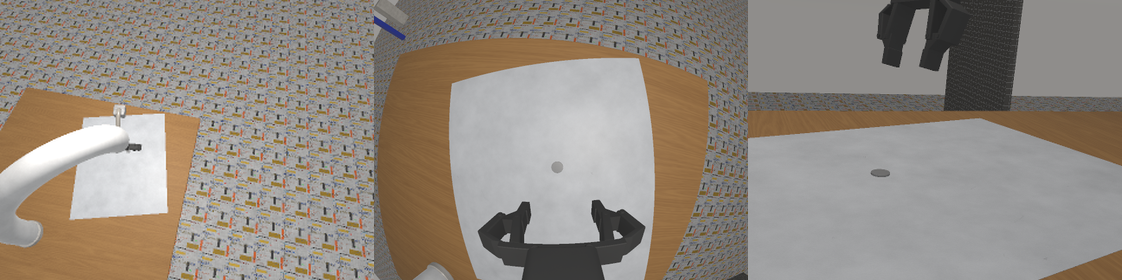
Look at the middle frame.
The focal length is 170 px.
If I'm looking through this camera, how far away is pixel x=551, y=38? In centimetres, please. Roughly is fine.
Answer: Looks like 108 centimetres.
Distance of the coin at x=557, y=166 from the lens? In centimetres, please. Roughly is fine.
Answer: It's 25 centimetres away.
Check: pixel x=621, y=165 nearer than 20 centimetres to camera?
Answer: no
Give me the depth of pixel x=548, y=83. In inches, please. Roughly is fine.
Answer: Looks like 10 inches.
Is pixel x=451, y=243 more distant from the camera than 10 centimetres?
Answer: yes
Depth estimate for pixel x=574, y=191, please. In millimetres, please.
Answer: I'd estimate 252 millimetres.
